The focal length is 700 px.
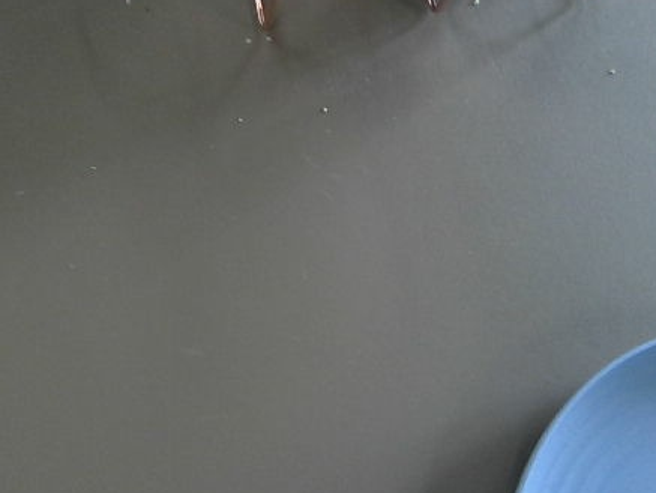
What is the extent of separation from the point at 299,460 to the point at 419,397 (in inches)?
2.34

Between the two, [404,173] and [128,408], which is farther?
[404,173]

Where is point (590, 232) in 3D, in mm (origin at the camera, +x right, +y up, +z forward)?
(130, 7, 344)

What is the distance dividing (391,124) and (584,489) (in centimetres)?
18.9

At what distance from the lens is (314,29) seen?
0.342 meters

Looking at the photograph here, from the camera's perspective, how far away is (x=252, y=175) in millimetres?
321

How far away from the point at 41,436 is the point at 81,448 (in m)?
0.017

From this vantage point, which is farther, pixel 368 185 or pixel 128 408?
pixel 368 185

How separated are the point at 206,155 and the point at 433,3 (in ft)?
0.465

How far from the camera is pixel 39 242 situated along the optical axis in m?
0.298

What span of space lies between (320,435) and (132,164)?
0.474 feet

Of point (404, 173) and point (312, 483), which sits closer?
point (312, 483)

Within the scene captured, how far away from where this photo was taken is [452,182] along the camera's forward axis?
0.337 m

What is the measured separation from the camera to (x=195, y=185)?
1.034 ft

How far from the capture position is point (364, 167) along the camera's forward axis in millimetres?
330

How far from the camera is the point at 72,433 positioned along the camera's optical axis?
0.936 ft

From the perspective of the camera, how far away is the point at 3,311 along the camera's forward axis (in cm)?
29.0

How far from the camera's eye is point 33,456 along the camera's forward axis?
281mm

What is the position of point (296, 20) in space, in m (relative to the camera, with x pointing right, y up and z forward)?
(-0.015, 0.111, 0.341)

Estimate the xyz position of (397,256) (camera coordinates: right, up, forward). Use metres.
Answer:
(0.032, -0.005, 0.324)

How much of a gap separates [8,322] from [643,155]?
12.31 inches
